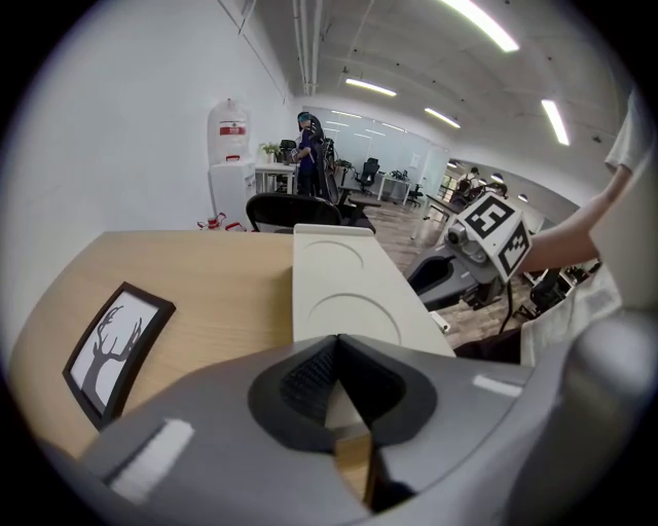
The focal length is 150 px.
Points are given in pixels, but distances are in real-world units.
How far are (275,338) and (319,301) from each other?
0.087m

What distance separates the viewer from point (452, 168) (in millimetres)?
3968

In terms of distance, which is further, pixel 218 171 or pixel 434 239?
pixel 434 239

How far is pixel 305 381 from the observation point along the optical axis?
0.216 feet

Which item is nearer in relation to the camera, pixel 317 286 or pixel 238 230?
pixel 317 286

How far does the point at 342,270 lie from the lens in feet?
0.587

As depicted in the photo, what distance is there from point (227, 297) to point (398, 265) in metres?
1.764

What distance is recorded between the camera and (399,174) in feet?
12.567

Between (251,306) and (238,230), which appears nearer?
(251,306)

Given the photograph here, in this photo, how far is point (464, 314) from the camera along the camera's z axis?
1.275 m

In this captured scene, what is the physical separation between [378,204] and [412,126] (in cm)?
487.7

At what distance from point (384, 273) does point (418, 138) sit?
583.8 centimetres

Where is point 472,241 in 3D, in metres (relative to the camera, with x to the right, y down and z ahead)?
(0.183, -0.025, 0.159)

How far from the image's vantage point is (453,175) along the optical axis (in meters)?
4.068

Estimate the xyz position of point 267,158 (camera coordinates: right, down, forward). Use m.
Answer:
(-0.957, -1.541, 1.967)

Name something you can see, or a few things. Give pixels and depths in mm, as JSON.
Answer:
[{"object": "box", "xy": [334, 293], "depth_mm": 148}]

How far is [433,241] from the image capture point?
2.437 meters

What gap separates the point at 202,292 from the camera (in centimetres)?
19.3
